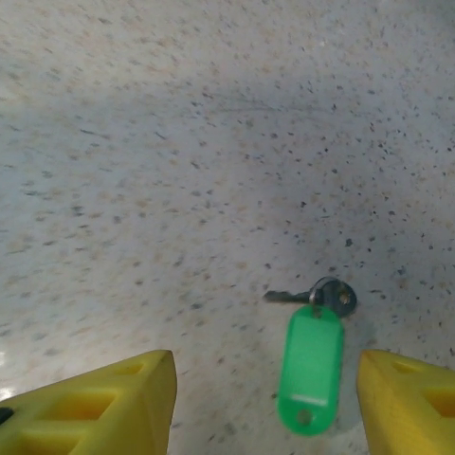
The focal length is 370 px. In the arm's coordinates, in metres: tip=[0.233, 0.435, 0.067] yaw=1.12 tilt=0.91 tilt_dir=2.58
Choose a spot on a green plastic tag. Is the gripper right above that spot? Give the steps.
Green plastic tag: at (309, 368)
Going straight down, the gripper lands at: (246, 382)
Offset right in the image ≈ 0.024 m
Offset up in the image ≈ 0.005 m
Image right, in the arm's axes = (cos(yaw), sin(yaw)) = (cos(1.12), sin(1.12)) = (0.436, 0.900)
Image up, in the arm's axes = (-sin(yaw), cos(yaw)) = (-0.900, 0.436)
Move = offset right × image right + offset up × image up = 0.024 × (0.436, 0.900) + 0.005 × (-0.900, 0.436) = (0.006, 0.024) m
New position = tip + move = (0.233, 0.435) + (0.006, 0.024) = (0.239, 0.459) m
Distance to move = √(0.006² + 0.024²) = 0.025 m
Lined up (within 0.02 m)? 0.025 ≥ 0.02, so no
